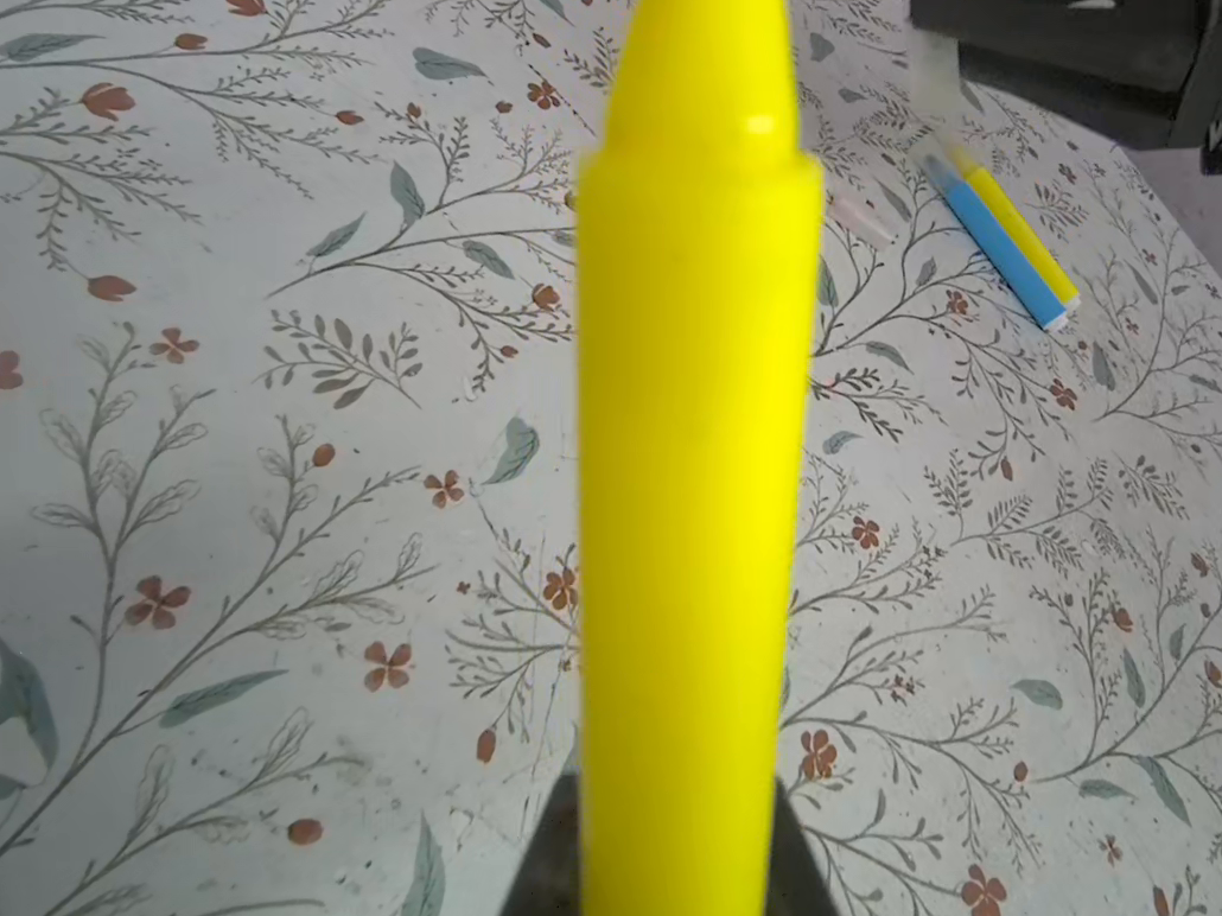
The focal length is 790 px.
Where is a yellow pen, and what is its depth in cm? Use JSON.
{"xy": [697, 205], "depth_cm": 4.6}
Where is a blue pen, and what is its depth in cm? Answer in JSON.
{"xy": [997, 245], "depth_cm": 46.9}
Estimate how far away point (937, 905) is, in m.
0.27
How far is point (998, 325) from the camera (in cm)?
44.6
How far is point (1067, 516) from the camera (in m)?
0.39
